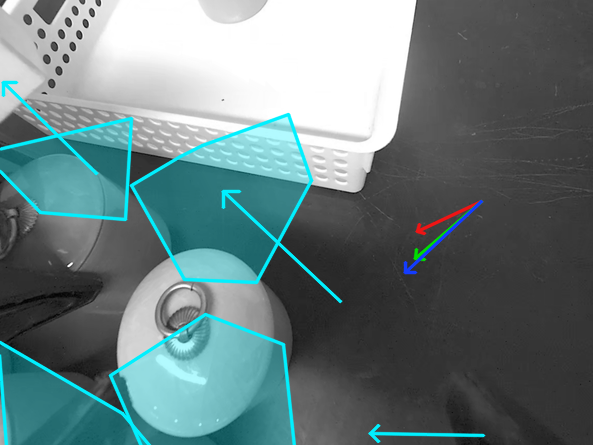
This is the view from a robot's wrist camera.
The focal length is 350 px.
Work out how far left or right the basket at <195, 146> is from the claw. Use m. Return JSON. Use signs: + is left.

{"left_m": 0.070}

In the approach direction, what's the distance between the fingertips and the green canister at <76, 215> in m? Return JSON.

{"answer_m": 0.105}

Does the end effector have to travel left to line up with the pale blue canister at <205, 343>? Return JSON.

{"answer": true}

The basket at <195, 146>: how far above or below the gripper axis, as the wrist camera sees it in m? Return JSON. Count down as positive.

{"down_m": -0.005}

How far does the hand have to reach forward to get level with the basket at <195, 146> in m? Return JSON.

{"answer_m": 0.200}

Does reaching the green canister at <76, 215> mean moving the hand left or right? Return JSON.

{"answer": "left"}

